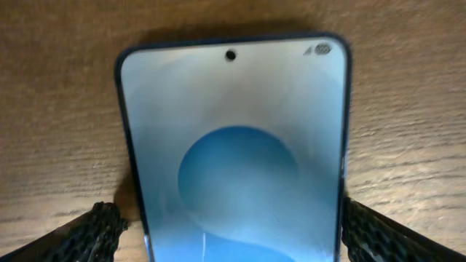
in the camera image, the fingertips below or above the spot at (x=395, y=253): above
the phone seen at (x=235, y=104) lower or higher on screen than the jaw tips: higher
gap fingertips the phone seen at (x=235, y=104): 4.6 centimeters
